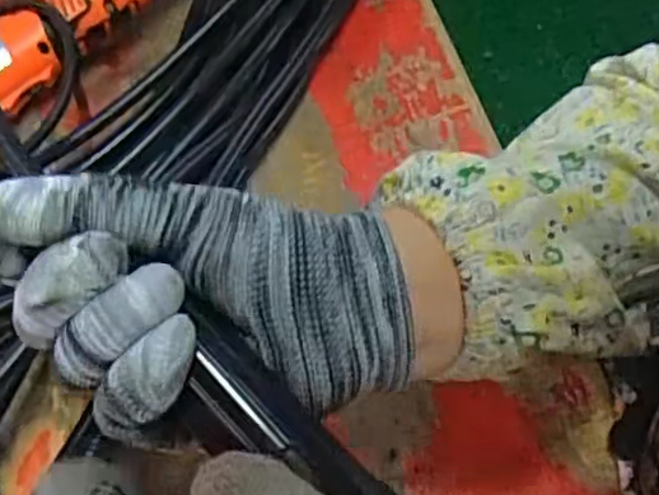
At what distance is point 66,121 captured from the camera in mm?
481

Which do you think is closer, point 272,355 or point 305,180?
point 272,355

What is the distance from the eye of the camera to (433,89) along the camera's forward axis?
19.10 inches

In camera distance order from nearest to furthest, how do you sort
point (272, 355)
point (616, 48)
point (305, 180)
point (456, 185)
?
point (272, 355) < point (456, 185) < point (305, 180) < point (616, 48)

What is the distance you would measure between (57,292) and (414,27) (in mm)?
354

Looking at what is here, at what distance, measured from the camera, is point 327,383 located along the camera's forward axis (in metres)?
0.235

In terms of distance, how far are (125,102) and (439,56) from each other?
19.6cm

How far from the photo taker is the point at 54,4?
456 mm

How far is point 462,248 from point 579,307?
0.146 ft

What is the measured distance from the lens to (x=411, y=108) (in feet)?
1.566

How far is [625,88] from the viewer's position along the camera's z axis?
322 millimetres

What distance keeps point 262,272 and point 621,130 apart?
6.47 inches

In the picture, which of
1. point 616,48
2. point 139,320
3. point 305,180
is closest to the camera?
point 139,320

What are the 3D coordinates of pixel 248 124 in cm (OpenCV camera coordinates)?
(-4.8, -7.3, 46.1)

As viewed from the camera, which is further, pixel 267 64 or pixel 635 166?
pixel 267 64

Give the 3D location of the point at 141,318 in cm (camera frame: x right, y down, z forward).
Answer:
(-5.1, 1.9, 21.2)

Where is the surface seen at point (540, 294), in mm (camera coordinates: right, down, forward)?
(70, 16, 264)

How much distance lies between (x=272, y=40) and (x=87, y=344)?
0.985 feet

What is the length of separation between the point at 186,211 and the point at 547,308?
0.124m

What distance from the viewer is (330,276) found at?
0.235 metres

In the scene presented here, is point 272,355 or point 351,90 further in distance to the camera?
point 351,90

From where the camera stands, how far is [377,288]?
24.3 centimetres

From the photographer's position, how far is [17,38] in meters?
0.451
